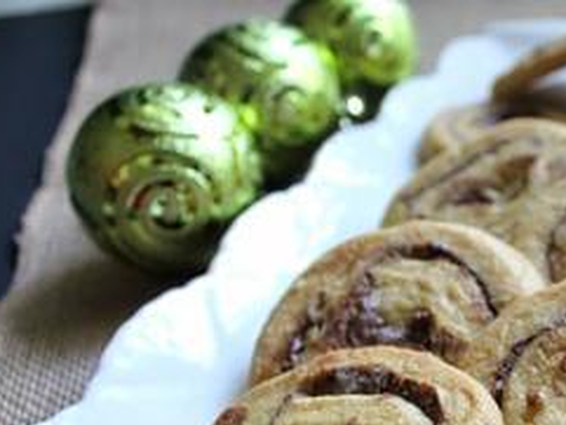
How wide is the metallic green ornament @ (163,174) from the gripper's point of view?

0.048 m

